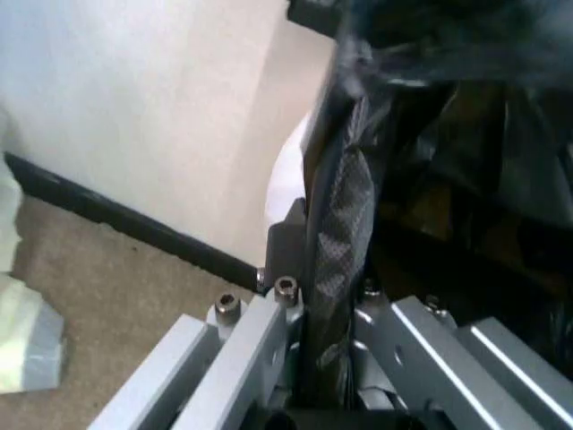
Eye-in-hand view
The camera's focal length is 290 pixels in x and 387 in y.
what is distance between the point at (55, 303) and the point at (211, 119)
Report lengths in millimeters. 307 millimeters.
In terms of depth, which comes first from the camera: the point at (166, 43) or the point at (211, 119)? The point at (166, 43).
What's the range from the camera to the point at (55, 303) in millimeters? 418 millimeters.
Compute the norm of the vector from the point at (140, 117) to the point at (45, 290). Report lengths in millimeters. 239 millimeters.
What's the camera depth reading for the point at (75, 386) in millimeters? 386 millimeters.
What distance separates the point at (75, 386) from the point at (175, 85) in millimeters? 330 millimeters.
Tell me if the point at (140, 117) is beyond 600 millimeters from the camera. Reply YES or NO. NO.
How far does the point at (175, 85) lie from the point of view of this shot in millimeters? 368 millimeters.
